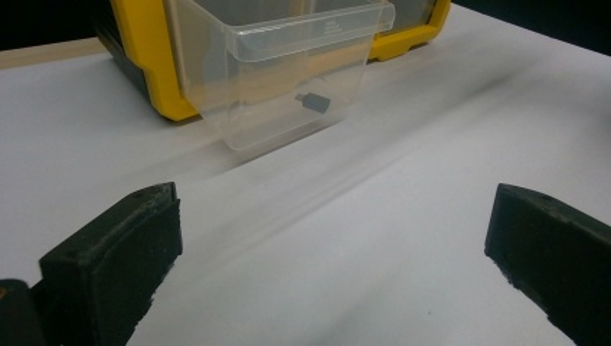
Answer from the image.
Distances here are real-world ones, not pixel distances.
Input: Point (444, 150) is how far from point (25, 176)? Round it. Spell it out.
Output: Thirty-one centimetres
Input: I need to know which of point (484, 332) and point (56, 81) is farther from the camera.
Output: Point (56, 81)
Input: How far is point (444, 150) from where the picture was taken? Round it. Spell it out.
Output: Twenty-seven centimetres
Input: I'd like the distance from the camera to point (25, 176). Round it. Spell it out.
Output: Twenty-one centimetres
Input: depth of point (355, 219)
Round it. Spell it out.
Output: Twenty-one centimetres
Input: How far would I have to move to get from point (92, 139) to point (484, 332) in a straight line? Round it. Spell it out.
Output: Twenty-nine centimetres
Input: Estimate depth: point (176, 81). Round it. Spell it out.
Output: Twenty-three centimetres
